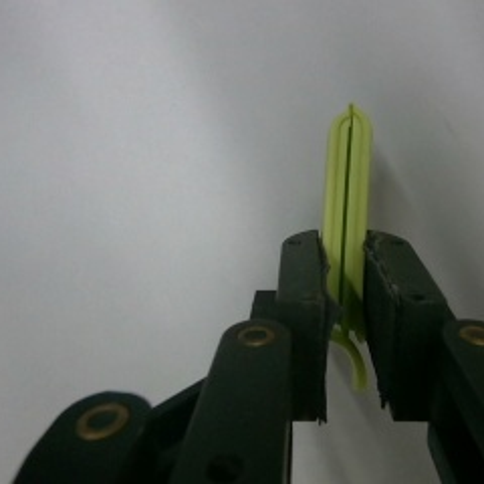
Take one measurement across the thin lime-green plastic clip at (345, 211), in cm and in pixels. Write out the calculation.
Physical span: about 4.8 cm
Endpoints: (342, 347), (348, 105)
Span in the image = sqrt((348 - 342)^2 + (347 - 105)^2) = 242 px
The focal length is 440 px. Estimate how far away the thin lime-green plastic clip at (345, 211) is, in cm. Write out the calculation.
Depth = focal length * physical span / span in the image = 440 * 4.8 / 242 = 8.7 cm
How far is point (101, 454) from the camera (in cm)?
5.1
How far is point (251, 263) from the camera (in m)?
0.130
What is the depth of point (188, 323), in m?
0.127
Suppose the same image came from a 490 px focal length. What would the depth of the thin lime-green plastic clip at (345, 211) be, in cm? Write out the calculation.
Depth = focal length * physical span / span in the image = 490 * 4.8 / 242 = 9.7 cm
